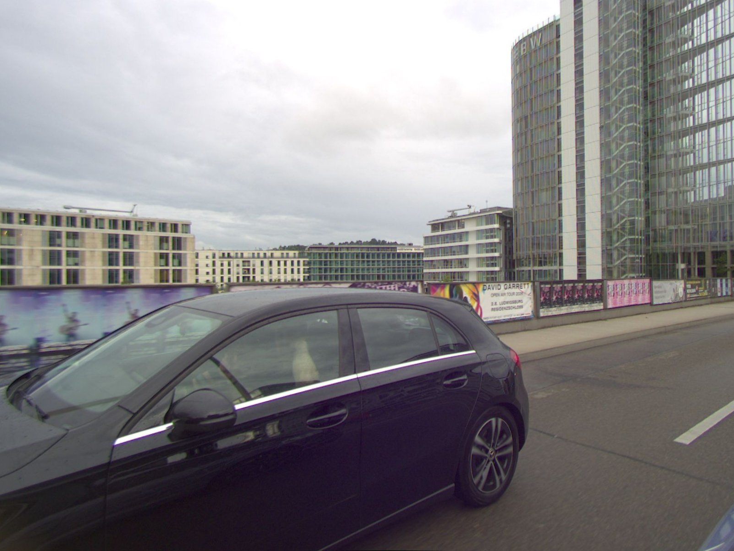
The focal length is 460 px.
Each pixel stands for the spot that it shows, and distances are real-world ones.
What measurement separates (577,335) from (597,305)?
4036mm

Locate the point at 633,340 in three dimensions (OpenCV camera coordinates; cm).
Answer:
(636, 142, 973)

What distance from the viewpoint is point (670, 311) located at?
15.4 m

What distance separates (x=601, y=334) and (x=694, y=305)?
12391 millimetres

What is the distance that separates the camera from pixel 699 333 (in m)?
10.6

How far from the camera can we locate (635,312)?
576 inches

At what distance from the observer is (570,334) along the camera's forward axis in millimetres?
9909

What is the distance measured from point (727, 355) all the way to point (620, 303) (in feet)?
21.2

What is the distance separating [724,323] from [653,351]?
21.9ft

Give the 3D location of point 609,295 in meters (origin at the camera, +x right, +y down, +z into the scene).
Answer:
(8.01, 0.60, 13.41)

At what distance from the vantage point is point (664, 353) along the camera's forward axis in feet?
26.5

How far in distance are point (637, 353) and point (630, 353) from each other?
13 centimetres

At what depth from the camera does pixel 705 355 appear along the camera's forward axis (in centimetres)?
783

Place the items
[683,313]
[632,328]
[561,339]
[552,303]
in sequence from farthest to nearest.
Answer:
1. [683,313]
2. [552,303]
3. [632,328]
4. [561,339]

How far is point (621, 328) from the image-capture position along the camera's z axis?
10.7 m

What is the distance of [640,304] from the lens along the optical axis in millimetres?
15082

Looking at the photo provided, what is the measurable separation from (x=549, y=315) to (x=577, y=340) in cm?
258

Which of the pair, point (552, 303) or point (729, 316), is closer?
point (552, 303)

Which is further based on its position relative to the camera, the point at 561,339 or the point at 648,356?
the point at 561,339

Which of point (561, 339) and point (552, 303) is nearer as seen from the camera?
point (561, 339)

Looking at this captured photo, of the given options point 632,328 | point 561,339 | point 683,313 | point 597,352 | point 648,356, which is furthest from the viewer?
point 683,313

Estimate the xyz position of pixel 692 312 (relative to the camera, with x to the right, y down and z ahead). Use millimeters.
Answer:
(12127, 1246, 15117)

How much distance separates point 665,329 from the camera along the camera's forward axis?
11.6 meters
